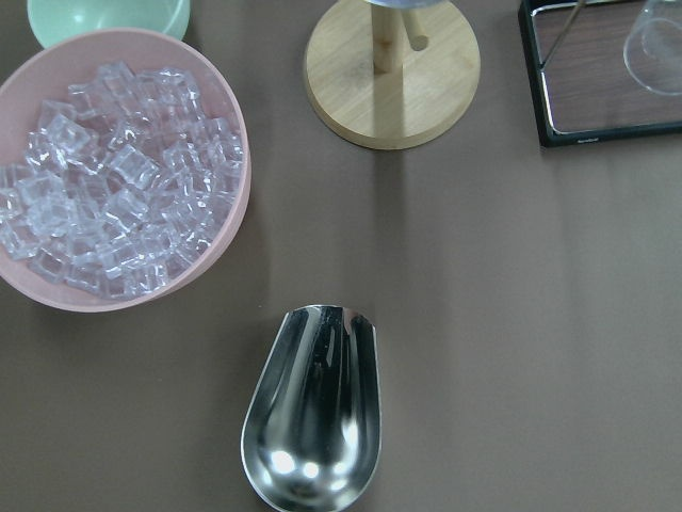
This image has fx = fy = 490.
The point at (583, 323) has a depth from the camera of 37.4 cm.
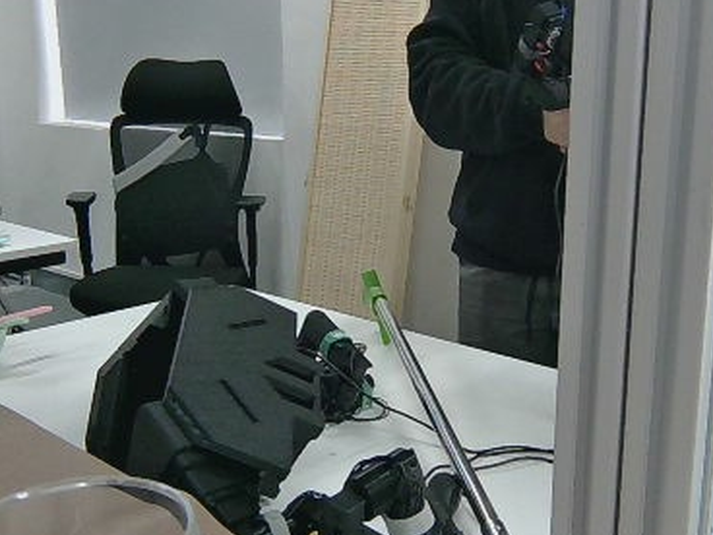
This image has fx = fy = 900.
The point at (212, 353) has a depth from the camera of 83.3 cm.
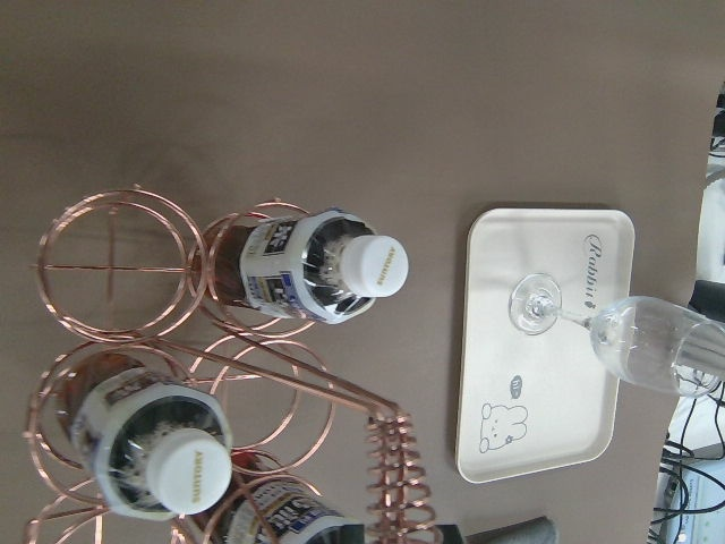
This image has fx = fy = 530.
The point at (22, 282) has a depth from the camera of 40.8 cm.
